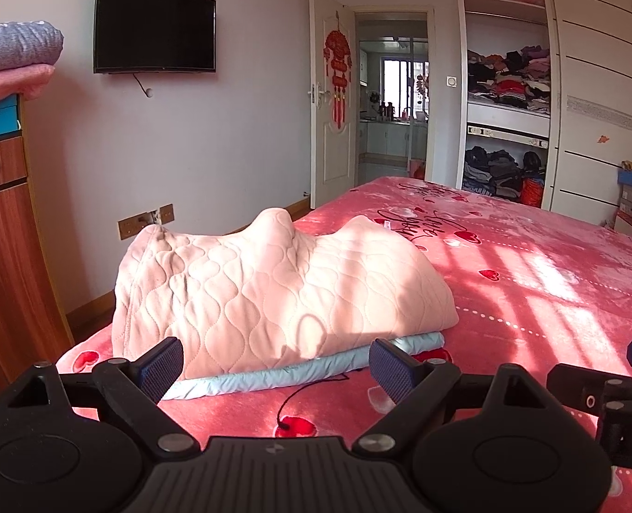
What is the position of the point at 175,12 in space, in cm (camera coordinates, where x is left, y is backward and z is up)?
(59.8, -117.8, 111.6)

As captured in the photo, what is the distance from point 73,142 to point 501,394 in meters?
1.47

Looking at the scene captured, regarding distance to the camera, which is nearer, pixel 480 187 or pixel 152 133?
pixel 152 133

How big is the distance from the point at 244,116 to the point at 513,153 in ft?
6.67

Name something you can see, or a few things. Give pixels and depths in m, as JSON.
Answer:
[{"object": "open wardrobe", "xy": [505, 92], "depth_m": 2.090}, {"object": "wall TV", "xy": [154, 27], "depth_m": 1.120}, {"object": "pale pink quilted garment", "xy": [279, 291], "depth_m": 0.354}, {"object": "pink bed", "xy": [529, 300], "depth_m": 0.645}, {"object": "open door", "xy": [330, 106], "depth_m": 2.534}]

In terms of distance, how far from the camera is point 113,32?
96.2cm

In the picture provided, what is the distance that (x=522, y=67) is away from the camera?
2007mm

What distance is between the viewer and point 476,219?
112.6cm

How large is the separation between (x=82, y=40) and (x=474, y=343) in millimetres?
1565

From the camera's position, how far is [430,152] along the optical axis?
110.31 inches

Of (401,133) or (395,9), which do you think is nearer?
(395,9)

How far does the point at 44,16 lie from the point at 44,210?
0.77 meters

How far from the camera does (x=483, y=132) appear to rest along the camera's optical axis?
2.26 metres

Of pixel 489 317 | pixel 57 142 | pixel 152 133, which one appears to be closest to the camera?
pixel 489 317

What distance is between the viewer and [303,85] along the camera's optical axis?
2.27 metres

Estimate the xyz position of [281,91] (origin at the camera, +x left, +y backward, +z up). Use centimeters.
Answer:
(20.9, -209.3, 109.0)

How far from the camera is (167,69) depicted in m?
1.26

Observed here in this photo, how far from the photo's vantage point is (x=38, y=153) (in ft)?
3.03
